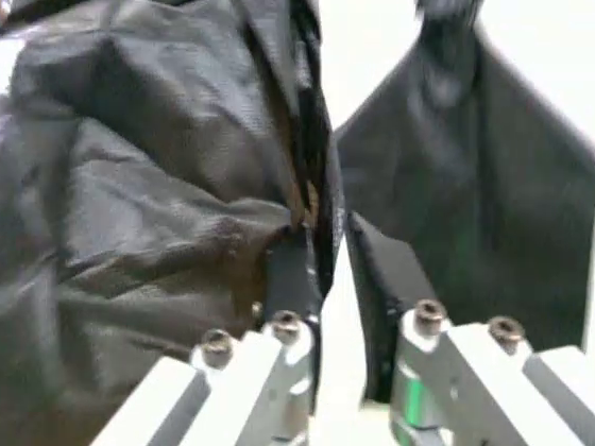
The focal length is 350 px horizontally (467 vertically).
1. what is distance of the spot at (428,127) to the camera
Roughly 40.4 centimeters from the viewpoint.
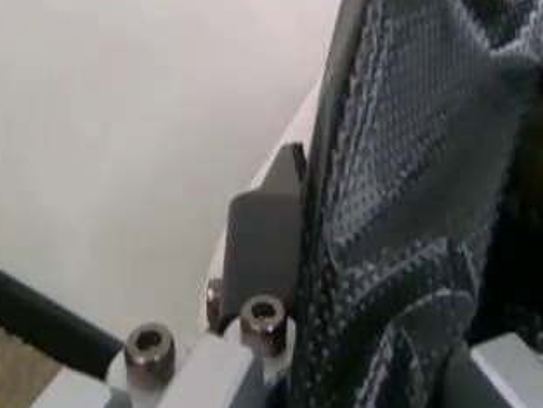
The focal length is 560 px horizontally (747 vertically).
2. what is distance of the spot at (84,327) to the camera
Roughly 54.5 centimeters from the viewpoint.
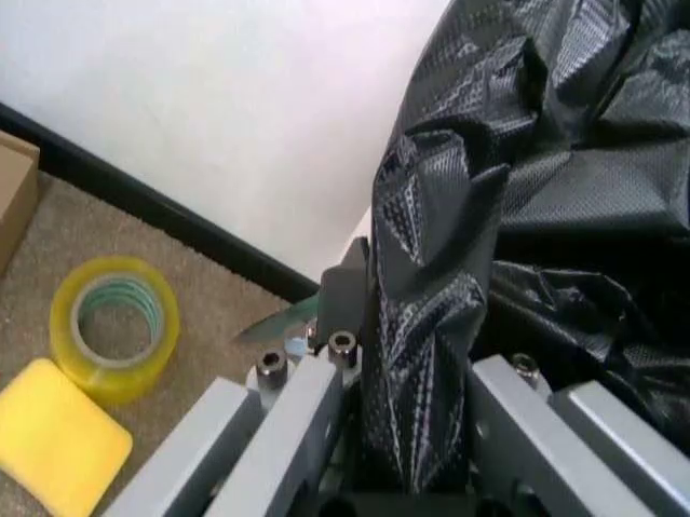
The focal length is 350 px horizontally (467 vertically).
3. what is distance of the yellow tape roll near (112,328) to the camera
Roughly 39.8 centimeters from the viewpoint.
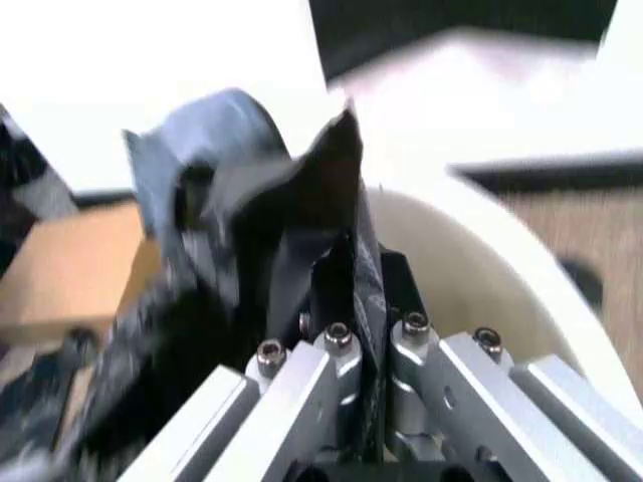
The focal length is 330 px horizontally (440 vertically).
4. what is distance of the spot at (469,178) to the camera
Roughly 49.7 centimeters from the viewpoint.
